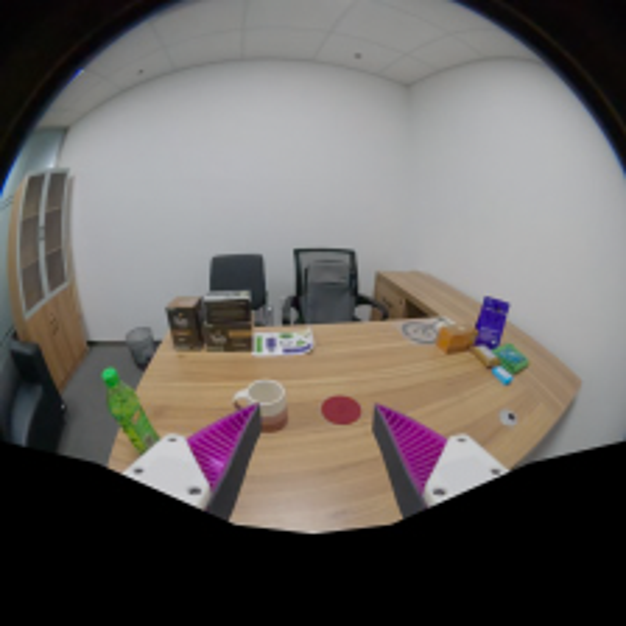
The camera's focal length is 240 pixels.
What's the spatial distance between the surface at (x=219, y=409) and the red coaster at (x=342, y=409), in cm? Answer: Approximately 27.8 centimeters.
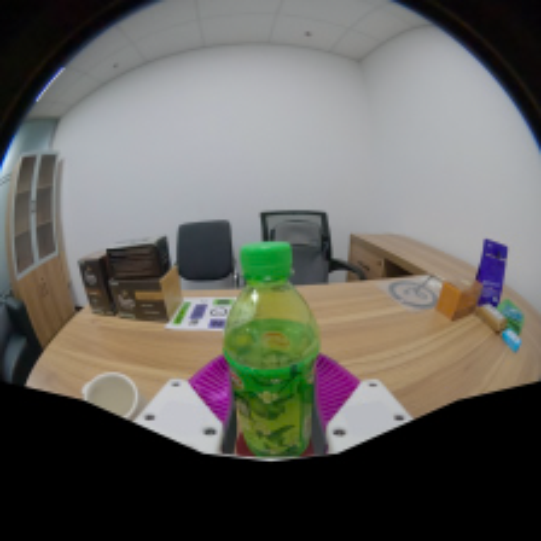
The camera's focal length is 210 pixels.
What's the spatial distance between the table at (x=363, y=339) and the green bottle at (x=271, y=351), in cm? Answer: Approximately 30.4 centimeters.
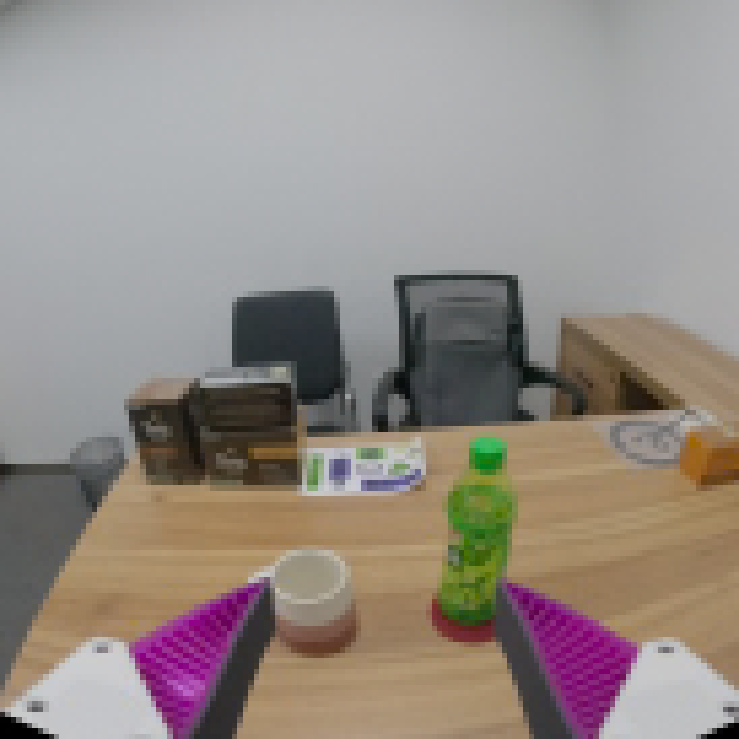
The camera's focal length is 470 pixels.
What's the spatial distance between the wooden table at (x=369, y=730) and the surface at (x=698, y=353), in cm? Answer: Approximately 138.6 centimeters.
